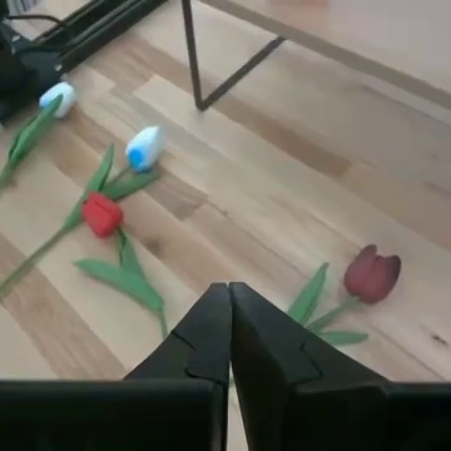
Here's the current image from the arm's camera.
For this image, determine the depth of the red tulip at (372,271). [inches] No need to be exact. 13 inches.
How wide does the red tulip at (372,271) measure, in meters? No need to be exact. Around 0.04 meters across.
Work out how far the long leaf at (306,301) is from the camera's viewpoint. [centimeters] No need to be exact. It's about 34 centimeters away.
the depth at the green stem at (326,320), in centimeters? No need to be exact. I'd estimate 34 centimeters.
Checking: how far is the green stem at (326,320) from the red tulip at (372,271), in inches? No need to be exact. Approximately 2 inches.
